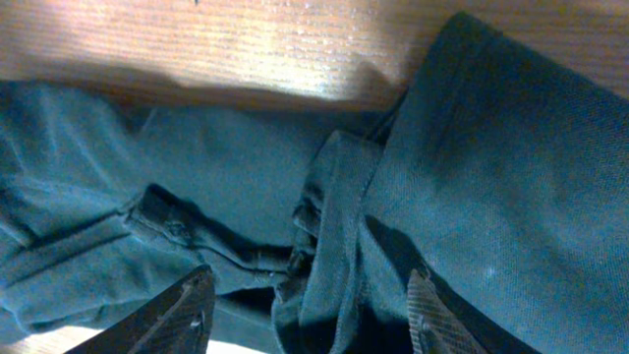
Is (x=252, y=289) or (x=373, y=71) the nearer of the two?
(x=373, y=71)

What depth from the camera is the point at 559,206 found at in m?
0.12

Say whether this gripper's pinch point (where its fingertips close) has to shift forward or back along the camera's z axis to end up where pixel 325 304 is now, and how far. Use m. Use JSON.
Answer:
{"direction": "forward", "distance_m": 0.040}

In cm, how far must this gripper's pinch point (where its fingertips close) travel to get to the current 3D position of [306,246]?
4.6

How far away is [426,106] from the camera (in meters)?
0.12

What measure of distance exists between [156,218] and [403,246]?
0.11 meters

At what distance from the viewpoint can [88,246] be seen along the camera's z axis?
18.2cm

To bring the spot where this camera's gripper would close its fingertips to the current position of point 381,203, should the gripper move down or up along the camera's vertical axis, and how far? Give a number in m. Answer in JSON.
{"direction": "up", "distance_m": 0.024}

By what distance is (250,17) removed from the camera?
0.15 metres

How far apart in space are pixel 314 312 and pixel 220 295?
0.214 feet

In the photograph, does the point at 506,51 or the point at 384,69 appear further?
the point at 384,69

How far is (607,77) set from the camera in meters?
0.13

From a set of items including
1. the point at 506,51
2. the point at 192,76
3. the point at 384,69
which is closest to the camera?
the point at 506,51

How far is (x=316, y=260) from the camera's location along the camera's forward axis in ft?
0.43

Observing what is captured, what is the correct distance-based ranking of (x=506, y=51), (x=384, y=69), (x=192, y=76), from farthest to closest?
(x=192, y=76)
(x=384, y=69)
(x=506, y=51)

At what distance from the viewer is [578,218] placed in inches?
4.61

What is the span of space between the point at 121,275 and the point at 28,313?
0.211ft

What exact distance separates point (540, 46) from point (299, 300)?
0.15 meters

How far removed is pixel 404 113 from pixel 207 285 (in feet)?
0.30

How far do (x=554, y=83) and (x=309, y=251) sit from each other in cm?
11.5

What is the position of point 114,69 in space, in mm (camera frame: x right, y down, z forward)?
(-111, -60, 179)

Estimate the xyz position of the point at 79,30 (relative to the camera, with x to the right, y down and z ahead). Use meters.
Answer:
(-0.130, -0.081, 0.177)

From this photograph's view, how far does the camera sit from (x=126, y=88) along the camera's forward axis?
181 millimetres

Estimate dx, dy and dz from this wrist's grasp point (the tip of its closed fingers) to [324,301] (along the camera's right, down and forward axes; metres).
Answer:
(0.006, 0.018, 0.040)

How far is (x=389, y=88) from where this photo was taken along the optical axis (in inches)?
5.86

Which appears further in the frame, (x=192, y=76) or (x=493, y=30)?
(x=192, y=76)

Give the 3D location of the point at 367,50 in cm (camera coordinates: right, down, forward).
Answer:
(2.6, -5.7, 14.6)
